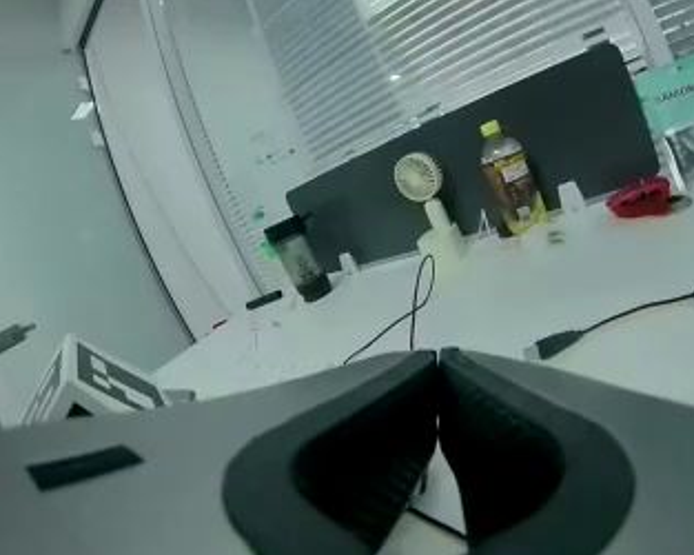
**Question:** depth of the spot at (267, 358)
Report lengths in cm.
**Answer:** Close to 60.8 cm.

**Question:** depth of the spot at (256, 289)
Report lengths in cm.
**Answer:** Close to 121.7 cm.

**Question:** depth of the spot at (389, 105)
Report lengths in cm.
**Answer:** Close to 65.8 cm.

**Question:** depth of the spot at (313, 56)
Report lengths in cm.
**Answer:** Close to 71.1 cm.

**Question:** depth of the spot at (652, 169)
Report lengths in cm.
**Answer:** Close to 37.1 cm.

